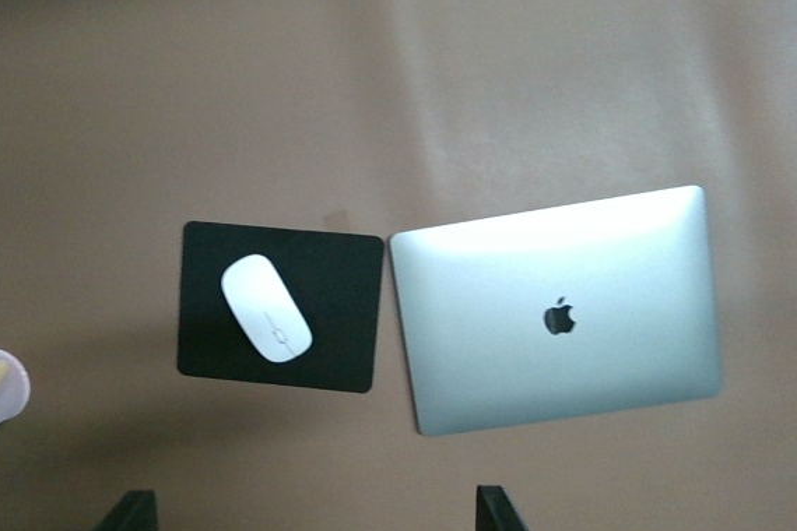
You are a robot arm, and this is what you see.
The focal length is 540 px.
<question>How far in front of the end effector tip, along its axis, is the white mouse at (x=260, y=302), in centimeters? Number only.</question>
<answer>36.9</answer>
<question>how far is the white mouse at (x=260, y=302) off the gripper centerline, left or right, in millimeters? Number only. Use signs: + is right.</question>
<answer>-81</answer>
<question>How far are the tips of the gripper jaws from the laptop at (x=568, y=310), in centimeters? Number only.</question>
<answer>42.9</answer>
